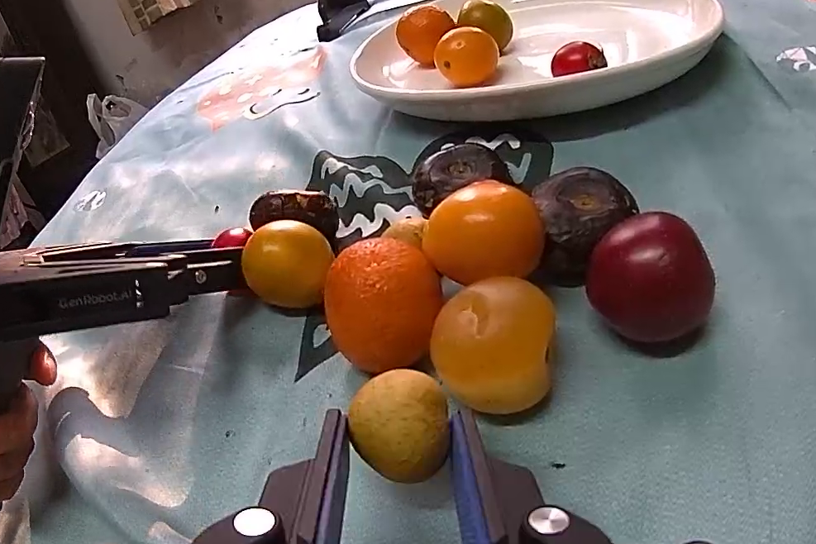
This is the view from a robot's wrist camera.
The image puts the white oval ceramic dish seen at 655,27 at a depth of 28.6 centimetres.
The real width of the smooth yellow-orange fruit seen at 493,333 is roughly 3.3 centimetres.
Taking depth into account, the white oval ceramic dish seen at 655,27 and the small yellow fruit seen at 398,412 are 32.5 centimetres apart.
